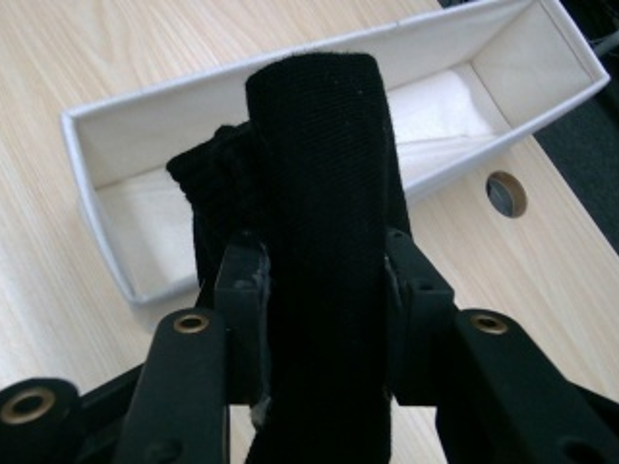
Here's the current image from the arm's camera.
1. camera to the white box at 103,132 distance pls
0.211 m.
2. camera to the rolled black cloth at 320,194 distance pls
0.085 m.
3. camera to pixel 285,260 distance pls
0.089 m.
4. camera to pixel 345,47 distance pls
0.272 m.
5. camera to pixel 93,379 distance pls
0.245 m.
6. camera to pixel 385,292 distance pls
0.087 m.
